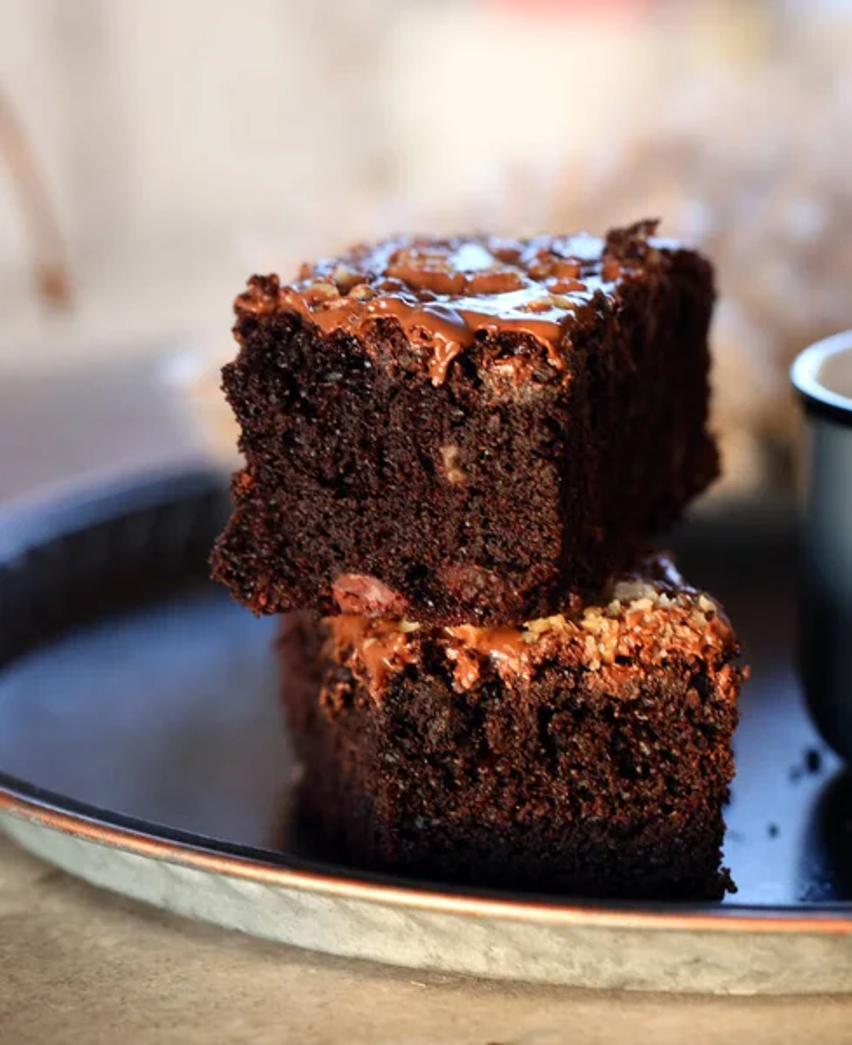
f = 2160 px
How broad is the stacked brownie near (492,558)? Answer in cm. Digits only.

6.9

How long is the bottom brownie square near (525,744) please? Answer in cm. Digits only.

6.2

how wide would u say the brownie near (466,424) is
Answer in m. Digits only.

0.056

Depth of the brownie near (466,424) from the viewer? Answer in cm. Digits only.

29.4

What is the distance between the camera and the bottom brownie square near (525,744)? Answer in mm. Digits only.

304

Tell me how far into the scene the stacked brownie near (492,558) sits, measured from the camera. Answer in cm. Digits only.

29.9

